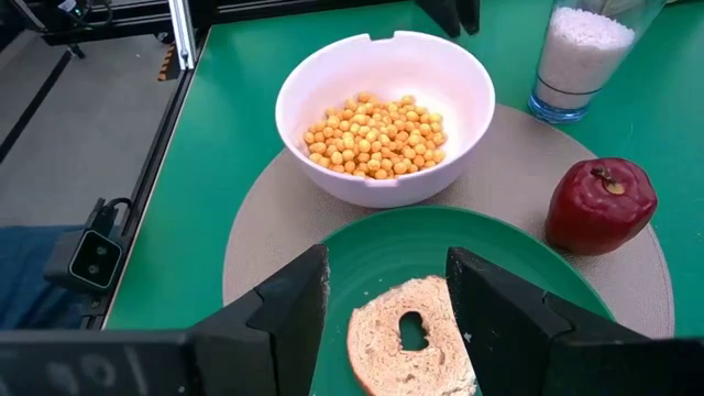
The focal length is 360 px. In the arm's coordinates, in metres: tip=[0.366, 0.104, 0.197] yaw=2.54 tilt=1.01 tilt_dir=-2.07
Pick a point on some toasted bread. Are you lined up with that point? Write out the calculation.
Toasted bread: at (413, 337)
Going straight down, the gripper lands at: (408, 375)
Error right in the picture ~ 0.005 m
Error up in the picture ~ 0.028 m
Picture right, in the arm's axes = (cos(yaw), sin(yaw)) = (cos(2.54), sin(2.54)) = (-0.824, 0.566)
Picture up, in the arm's axes = (-sin(yaw), cos(yaw)) = (-0.566, -0.824)
Move = error right * picture right + error up * picture up = 0.005 * (-0.824, 0.566) + 0.028 * (-0.566, -0.824) = (-0.020, -0.020) m
New position = tip + move = (0.366, 0.104) + (-0.020, -0.020) = (0.346, 0.084) m
Length of the move = sqrt((-0.020)**2 + (-0.020)**2) = 0.028 m
Lined up (within 0.02 m)? 0.028 >= 0.02, so no
